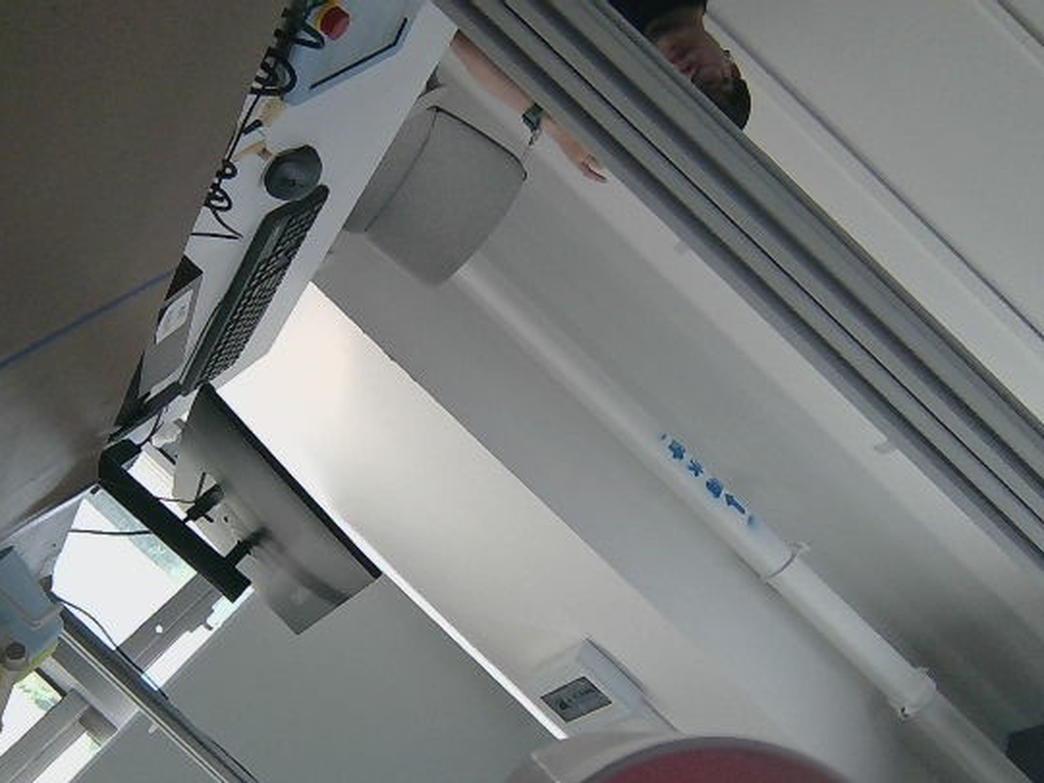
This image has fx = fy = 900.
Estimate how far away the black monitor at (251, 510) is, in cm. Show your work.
Real size ≈ 31.3 cm
Opposite edges: (182, 434), (339, 605)
Size in pixels = √((339 - 182)² + (605 - 434)²) = 232 px
Distance = focal length · real size / size in pixels = 900 · 31.3 / 232 = 121.4 cm
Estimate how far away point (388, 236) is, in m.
2.28
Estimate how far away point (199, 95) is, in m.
0.62
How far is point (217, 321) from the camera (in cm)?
138.9
